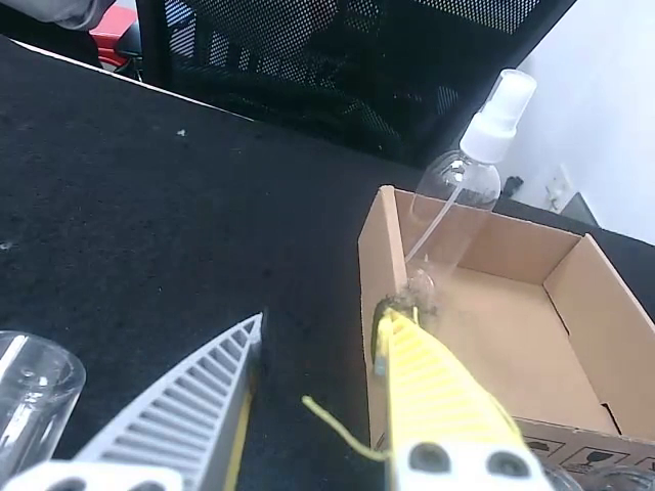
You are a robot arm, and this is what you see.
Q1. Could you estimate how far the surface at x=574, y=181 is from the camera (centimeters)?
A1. About 138.2 centimeters from the camera.

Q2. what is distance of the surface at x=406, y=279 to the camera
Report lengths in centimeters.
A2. 23.1 centimeters.

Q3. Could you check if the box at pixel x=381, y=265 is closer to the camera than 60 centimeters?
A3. yes

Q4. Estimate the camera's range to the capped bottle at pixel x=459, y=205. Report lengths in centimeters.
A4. The depth is 25.4 centimeters.

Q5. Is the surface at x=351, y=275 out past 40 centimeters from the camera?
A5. no

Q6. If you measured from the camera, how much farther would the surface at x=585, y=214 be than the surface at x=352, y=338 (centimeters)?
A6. About 99.8 centimeters further away.

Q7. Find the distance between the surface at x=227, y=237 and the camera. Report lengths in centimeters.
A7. The surface at x=227, y=237 sits about 31.0 centimeters away.

